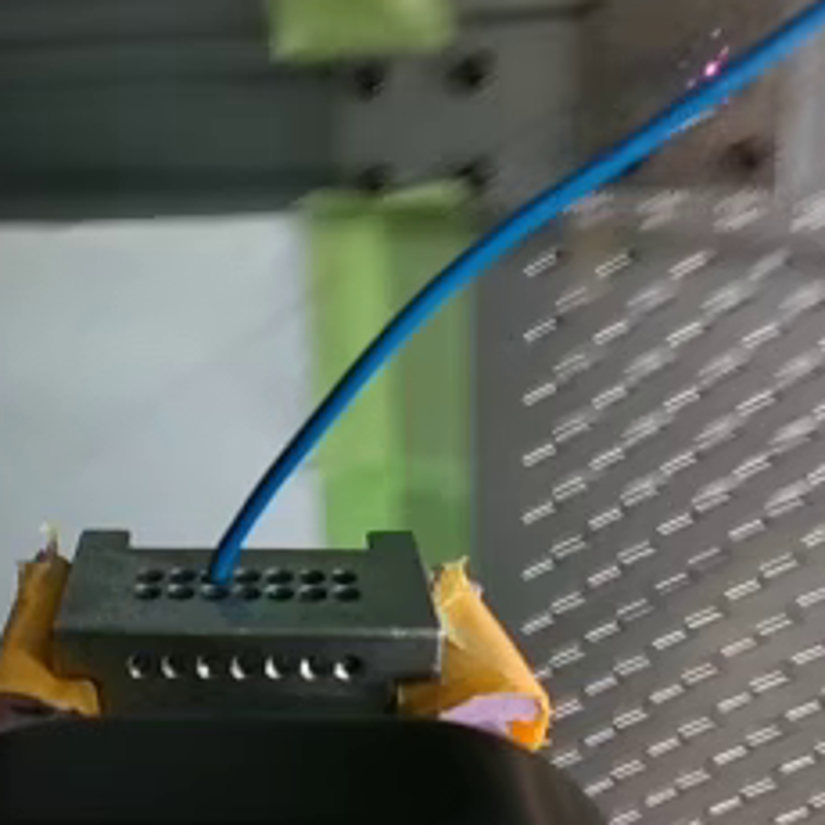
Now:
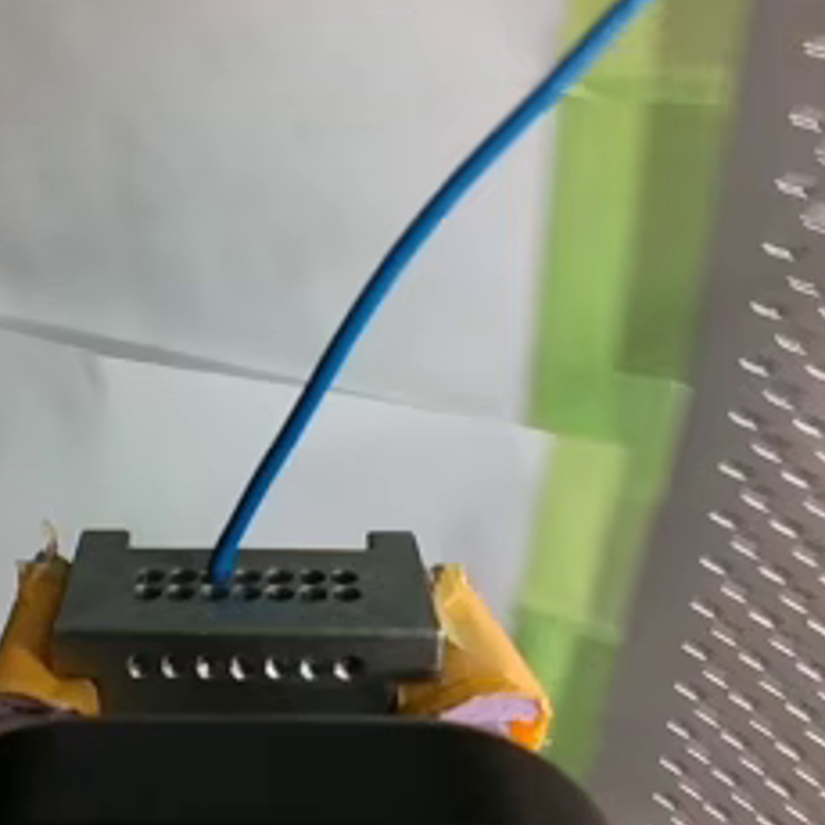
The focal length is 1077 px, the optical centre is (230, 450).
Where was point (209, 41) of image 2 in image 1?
[7, 404]
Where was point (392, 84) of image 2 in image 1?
[171, 450]
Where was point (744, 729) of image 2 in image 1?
out of view
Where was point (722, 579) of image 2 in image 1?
out of view
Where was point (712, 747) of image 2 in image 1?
out of view
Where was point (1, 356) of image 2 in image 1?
out of view
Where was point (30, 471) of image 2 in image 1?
out of view
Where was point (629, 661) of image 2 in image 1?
out of view
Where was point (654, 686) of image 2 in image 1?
out of view
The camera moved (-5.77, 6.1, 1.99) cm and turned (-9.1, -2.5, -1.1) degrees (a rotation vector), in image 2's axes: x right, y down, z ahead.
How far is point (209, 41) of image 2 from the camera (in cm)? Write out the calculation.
In image 1: (7, 404)
Lens distortion: small
With the camera's turn undone = (7, 404) rotated by (9.1, 2.5, 1.1) degrees = (54, 227)
Disparity in y = 227 - 41 = 186 px
Pixels from centre = 227 - 450 = -223 px
Depth = (focal length * move down - pixels from centre * move ahead) / disparity = (1077 * 6.1 - (-223) * 1.99) / 186 = (6569.7 - (-443.77)) / 186 = 7013.47 / 186 = 37.7 cm
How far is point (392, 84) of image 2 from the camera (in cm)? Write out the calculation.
In image 1: (171, 450)
Lens distortion: small
With the camera's turn undone = (171, 450) rotated by (9.1, 2.5, 1.1) degrees = (219, 277)
Disparity in y = 277 - 84 = 193 px
Pixels from centre = 277 - 450 = -173 px
Depth = (focal length * move down - pixels from centre * move ahead) / disparity = (1077 * 6.1 - (-173) * 1.99) / 193 = (6569.7 - (-344.27)) / 193 = 6913.97 / 193 = 35.8 cm
